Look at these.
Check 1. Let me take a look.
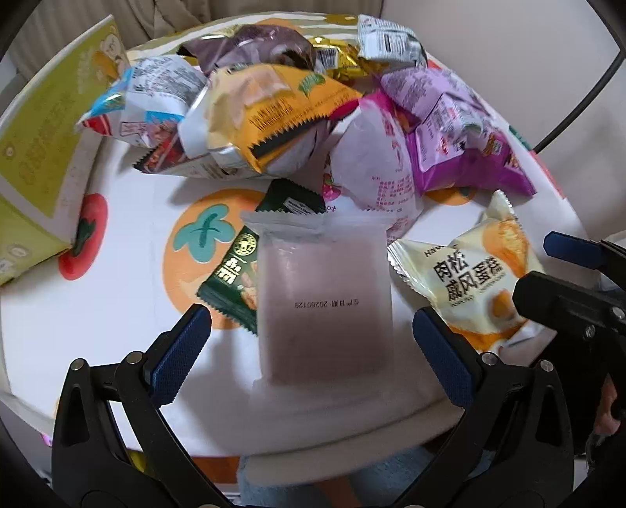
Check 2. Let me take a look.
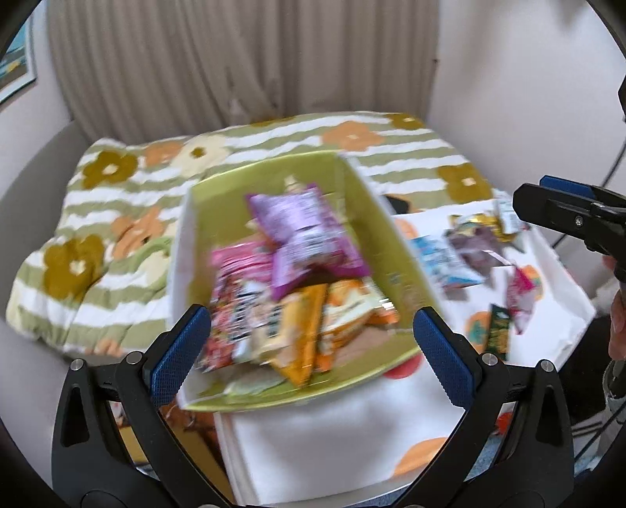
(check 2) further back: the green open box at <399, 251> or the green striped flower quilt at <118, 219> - the green striped flower quilt
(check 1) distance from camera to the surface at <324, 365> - 4 in
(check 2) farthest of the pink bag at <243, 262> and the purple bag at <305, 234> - the pink bag
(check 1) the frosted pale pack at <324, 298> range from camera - 4 in
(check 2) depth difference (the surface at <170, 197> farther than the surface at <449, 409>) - 22 in
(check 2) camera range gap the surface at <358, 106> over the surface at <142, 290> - 30 in
